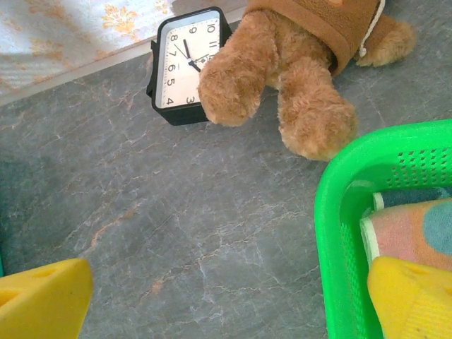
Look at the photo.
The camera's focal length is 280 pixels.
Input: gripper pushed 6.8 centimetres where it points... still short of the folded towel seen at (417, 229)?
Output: Yes.
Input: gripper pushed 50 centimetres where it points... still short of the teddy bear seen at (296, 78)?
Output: No.
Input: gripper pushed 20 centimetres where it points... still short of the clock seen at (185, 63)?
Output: Yes.
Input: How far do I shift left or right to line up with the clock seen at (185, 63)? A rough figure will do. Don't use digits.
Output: Left six centimetres.
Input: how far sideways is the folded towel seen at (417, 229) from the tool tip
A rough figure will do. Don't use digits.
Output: Right sixteen centimetres.
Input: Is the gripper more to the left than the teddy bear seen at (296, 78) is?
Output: Yes.
